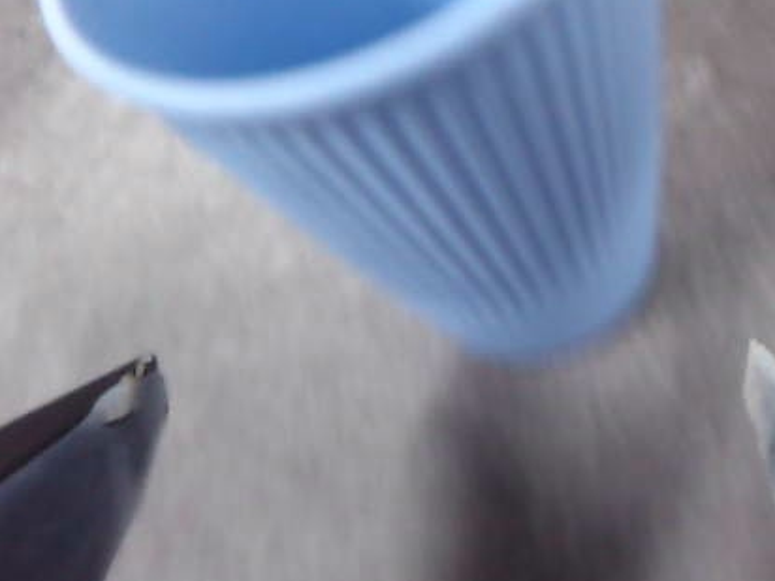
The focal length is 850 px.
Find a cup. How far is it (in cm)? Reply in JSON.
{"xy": [414, 87], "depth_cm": 8.0}
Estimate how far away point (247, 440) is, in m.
0.189
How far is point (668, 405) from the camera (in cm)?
16.6
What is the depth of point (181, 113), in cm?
8.4
